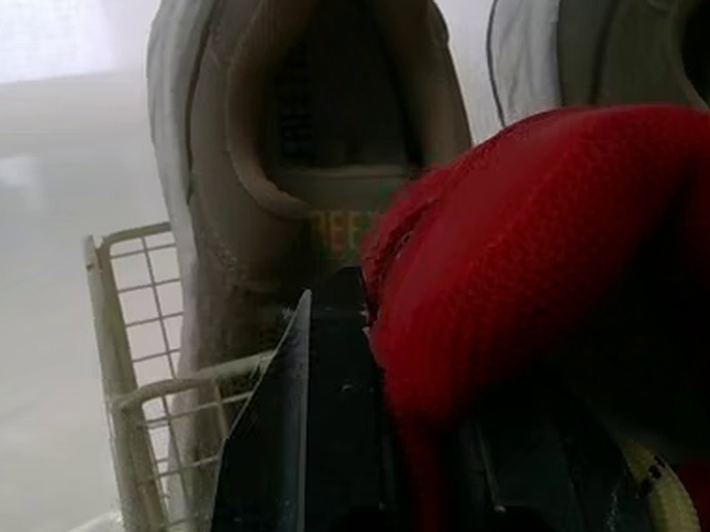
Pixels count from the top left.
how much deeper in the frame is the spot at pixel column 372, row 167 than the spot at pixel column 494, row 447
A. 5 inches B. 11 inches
A. 5 inches
